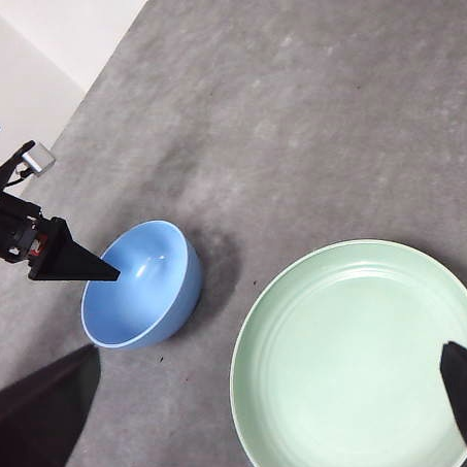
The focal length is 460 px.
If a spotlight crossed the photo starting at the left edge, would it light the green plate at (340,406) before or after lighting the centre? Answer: After
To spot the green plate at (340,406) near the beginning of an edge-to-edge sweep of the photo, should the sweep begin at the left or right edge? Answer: Right
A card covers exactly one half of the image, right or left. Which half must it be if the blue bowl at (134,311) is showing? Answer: Right
